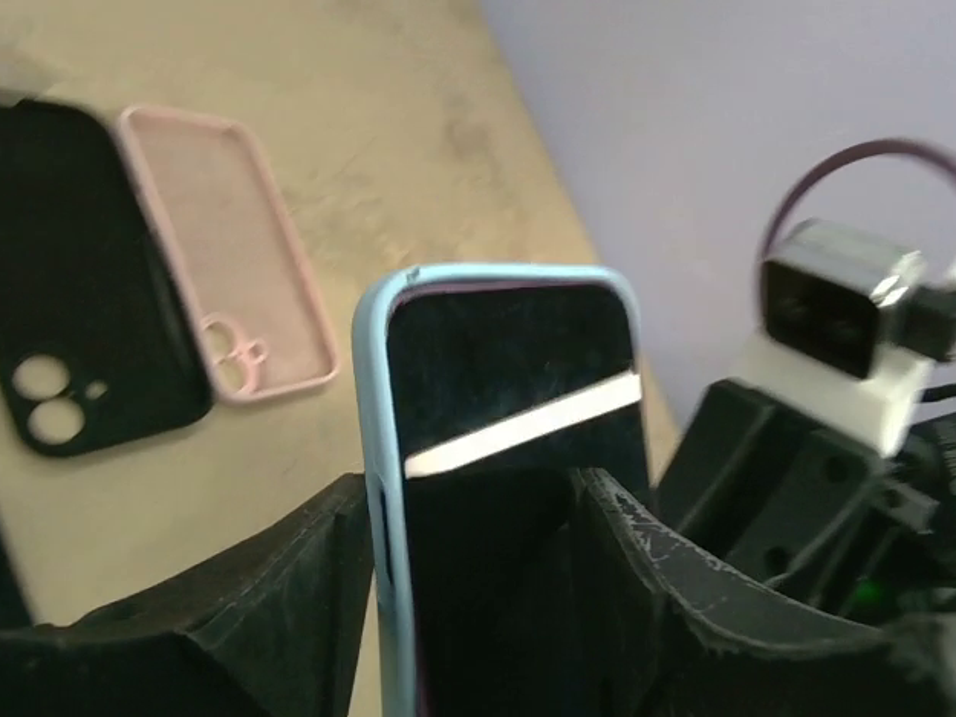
> Could you estimate how far the empty black case @ (x=51, y=306) is from the fingertips of the gripper? [mm] Just the number.
208
> how much distance between gripper fingers and the empty pink case @ (x=227, y=259)
[mm] Just the number.
240
